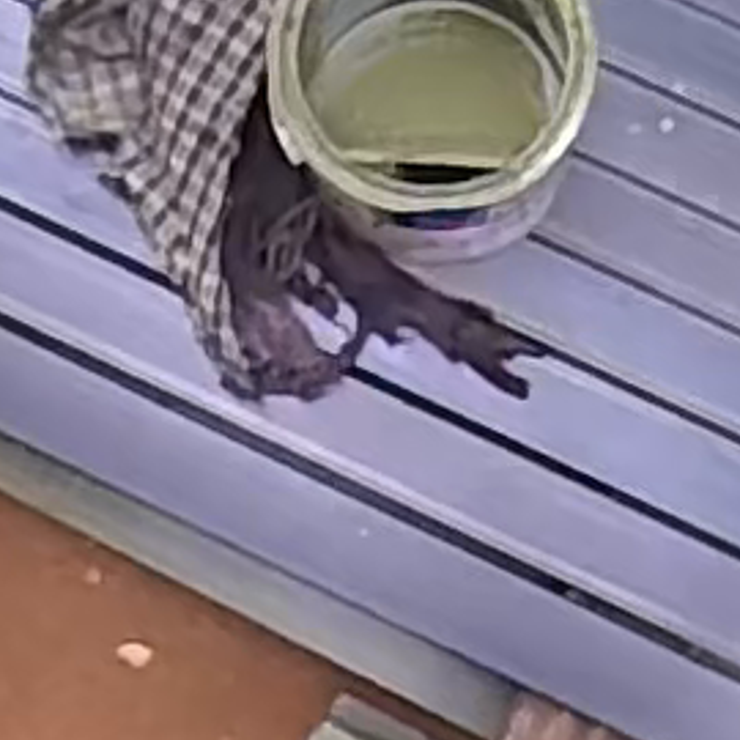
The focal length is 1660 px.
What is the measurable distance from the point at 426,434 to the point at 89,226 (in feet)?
0.787

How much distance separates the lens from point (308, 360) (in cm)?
101.6

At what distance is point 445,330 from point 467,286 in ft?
0.098

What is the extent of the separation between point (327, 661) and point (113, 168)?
42.7cm

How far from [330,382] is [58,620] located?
38.9 centimetres

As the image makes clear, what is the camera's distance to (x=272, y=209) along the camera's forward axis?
990mm

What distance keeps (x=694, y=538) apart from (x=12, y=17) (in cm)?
53.2

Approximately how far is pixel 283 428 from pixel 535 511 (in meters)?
0.162

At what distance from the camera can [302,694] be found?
1.267 m

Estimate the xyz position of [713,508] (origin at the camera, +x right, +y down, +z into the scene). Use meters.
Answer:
(0.208, 0.083, 1.011)

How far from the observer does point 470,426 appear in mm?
1021

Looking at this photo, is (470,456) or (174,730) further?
(174,730)

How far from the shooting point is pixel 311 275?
39.53 inches

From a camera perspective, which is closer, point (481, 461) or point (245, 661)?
point (481, 461)

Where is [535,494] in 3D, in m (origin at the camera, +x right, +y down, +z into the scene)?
(0.102, 0.075, 1.026)

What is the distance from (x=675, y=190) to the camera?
40.37 inches

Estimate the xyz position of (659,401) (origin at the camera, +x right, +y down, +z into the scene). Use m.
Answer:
(0.177, 0.019, 1.020)

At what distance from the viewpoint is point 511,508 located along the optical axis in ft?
3.379

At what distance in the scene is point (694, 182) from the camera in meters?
1.024

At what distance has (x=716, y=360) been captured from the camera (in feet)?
3.373
